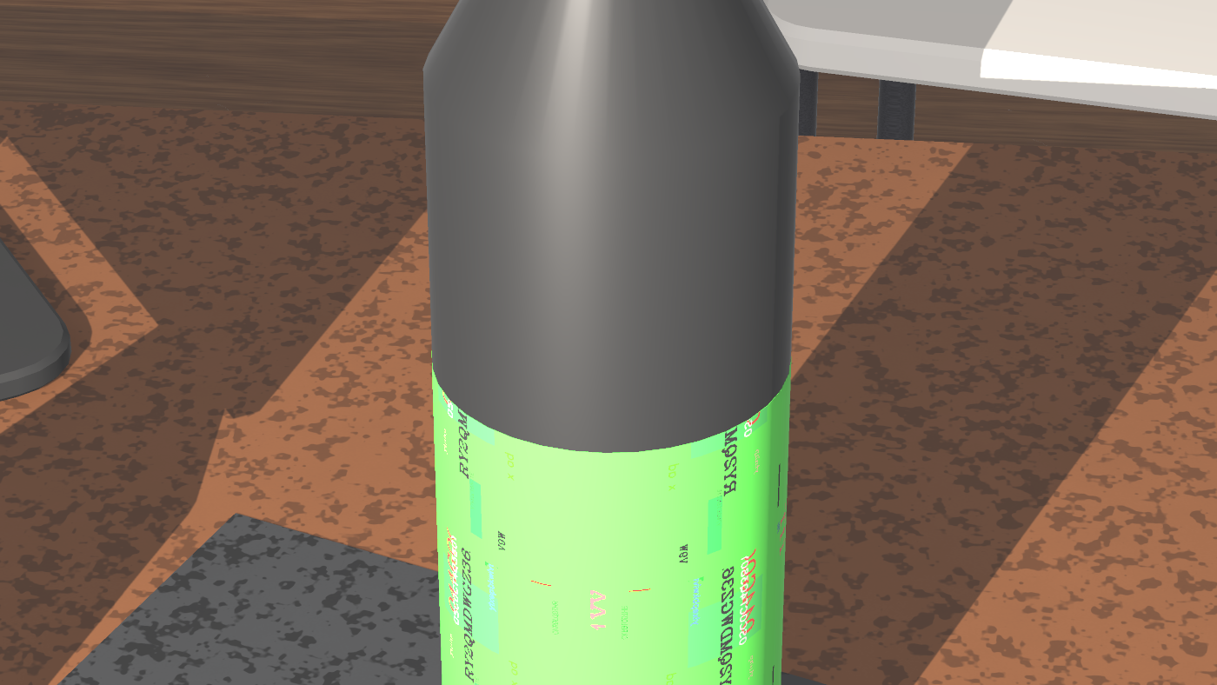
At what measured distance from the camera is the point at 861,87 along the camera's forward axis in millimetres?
3070

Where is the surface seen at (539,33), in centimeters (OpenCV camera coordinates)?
(-1.5, -6.9, 76.1)

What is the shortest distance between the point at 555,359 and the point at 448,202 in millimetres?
44

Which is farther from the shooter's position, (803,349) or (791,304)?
(803,349)

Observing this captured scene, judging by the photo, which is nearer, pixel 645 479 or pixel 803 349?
pixel 645 479

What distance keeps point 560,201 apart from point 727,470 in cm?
8.7

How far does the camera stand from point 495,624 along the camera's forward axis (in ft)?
2.749

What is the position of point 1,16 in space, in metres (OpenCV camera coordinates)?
(-0.568, -0.304, 3.193)

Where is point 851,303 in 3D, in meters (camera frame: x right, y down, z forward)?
(0.083, -0.013, 1.162)

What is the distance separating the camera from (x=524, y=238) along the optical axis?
775mm

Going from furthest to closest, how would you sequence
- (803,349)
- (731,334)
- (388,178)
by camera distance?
(388,178) > (803,349) > (731,334)

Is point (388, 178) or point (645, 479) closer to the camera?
point (645, 479)

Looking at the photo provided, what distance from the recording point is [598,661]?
0.831 meters

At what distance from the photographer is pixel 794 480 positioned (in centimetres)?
106.9

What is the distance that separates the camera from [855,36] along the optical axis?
212.6cm

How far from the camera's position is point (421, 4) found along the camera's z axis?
10.549ft

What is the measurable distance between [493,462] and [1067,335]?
1.243 ft

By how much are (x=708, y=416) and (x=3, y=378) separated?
37.3 cm

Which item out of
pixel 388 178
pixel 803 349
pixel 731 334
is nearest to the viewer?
pixel 731 334

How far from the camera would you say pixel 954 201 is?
1.223 metres

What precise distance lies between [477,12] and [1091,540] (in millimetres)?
347

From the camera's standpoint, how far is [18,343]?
112.0cm

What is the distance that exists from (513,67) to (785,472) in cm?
13.9
